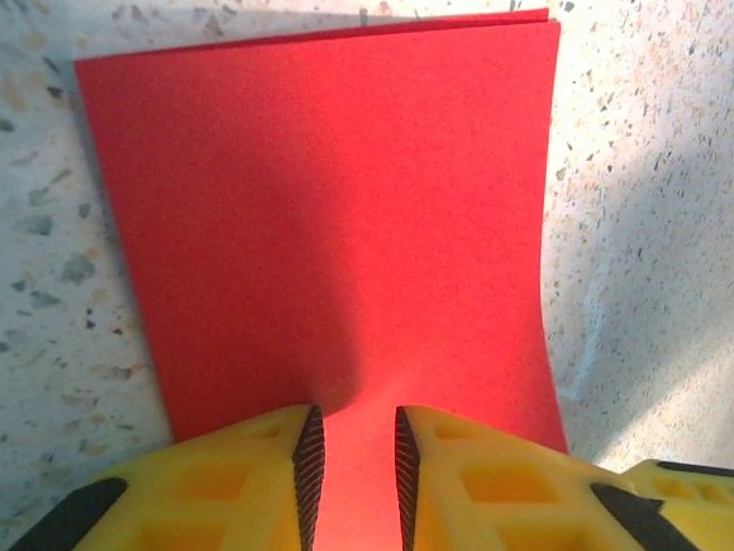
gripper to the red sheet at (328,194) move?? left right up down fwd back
From the current fingertip position, the red sheet is reached by moving 0.5 cm to the left, 4.4 cm up and 0.8 cm forward.
